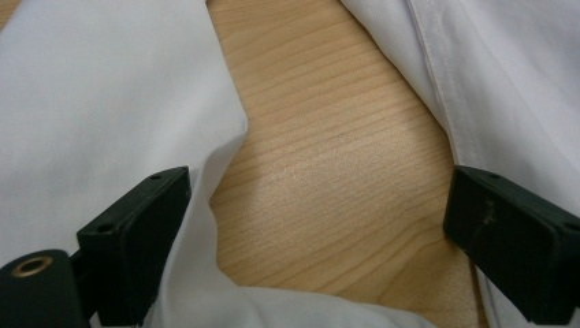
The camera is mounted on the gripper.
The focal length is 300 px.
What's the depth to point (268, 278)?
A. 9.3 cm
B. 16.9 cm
A
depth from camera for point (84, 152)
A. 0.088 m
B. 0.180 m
A
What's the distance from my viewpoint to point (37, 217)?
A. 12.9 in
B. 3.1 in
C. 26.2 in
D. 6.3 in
B
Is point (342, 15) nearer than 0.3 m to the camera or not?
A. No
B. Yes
B
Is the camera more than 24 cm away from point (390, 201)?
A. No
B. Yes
A
